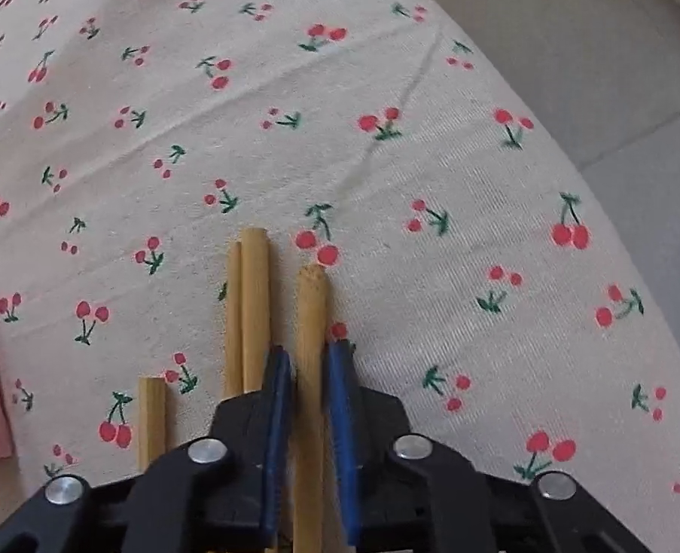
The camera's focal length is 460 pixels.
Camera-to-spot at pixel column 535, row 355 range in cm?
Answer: 11.8
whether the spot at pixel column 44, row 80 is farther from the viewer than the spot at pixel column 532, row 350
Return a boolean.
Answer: True
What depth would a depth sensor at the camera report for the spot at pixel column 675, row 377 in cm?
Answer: 11.0
